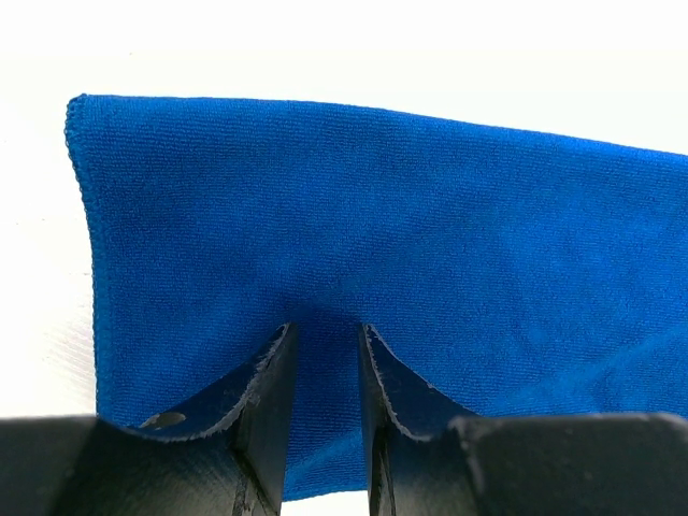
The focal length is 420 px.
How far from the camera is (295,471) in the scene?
155 mm

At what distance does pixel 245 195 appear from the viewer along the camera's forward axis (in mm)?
141

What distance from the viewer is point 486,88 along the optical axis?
154 mm

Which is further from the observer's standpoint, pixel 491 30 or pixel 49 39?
pixel 491 30

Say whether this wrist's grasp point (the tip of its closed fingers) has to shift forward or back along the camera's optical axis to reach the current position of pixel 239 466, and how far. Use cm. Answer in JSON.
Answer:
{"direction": "back", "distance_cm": 8.3}

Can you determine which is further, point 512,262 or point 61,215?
point 512,262

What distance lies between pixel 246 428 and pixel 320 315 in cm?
8.5

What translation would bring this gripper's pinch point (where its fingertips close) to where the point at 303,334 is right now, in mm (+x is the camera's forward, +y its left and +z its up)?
(5, 9, -2)

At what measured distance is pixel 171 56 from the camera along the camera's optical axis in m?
0.136

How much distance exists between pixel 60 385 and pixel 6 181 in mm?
71

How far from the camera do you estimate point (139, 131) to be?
5.03 inches

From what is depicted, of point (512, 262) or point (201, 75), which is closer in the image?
point (201, 75)

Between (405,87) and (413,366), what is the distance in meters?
0.104

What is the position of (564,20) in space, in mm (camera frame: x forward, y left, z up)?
(154, -80, 90)

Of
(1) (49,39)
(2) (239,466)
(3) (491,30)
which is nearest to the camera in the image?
(2) (239,466)

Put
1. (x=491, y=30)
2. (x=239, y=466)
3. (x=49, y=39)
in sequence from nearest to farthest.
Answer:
(x=239, y=466), (x=49, y=39), (x=491, y=30)

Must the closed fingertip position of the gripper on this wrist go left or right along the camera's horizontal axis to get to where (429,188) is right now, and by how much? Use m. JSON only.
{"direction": "right", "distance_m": 0.037}

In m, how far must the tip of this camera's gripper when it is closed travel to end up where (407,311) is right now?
0.033

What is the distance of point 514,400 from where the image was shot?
0.174m

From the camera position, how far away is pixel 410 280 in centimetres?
16.0

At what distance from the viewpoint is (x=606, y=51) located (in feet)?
0.520

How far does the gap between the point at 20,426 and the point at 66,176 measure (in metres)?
0.130

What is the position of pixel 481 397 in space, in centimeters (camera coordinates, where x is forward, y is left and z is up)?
(17.1, -5.3, -5.6)

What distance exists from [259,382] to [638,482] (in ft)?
0.243

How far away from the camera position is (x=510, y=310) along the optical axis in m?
0.169

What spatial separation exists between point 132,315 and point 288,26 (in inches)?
4.31

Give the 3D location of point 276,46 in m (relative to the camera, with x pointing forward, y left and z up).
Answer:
(0.140, 0.025, 0.072)
